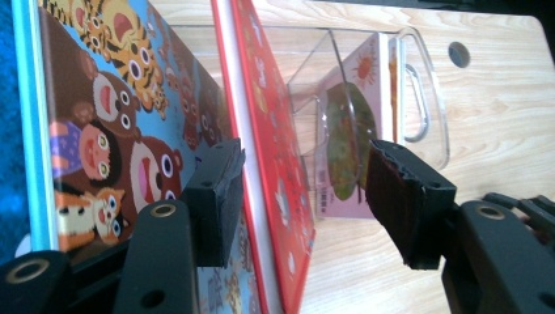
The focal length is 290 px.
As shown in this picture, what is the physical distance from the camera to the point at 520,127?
1.670 feet

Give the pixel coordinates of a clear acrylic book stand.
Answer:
[419,98]

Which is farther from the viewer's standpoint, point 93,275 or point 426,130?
point 426,130

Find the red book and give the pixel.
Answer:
[278,177]

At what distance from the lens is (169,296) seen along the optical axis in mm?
47

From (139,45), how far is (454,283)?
0.153 meters

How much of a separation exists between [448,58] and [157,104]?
0.513 m

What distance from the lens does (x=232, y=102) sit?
111mm

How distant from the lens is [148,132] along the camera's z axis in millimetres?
130

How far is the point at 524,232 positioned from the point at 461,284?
1.8 centimetres

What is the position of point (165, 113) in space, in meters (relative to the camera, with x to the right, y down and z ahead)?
(-0.060, -0.024, 0.152)

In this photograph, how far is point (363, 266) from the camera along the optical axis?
14.48 inches

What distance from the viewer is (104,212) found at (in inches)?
3.59

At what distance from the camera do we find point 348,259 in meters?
0.363

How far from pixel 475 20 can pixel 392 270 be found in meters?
0.482

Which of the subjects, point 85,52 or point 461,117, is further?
point 461,117

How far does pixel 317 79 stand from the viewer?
1.254 feet

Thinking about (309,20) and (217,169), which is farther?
(309,20)

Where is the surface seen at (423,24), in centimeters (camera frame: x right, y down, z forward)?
(24.9, -22.7, 48.1)
